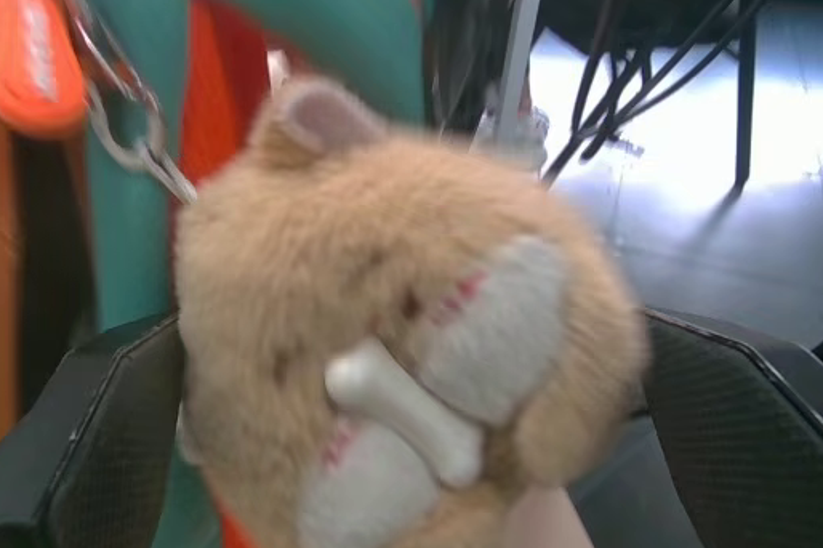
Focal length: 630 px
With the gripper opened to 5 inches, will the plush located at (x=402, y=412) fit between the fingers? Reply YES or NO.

YES

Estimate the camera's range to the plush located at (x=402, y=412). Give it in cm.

8.4 centimetres

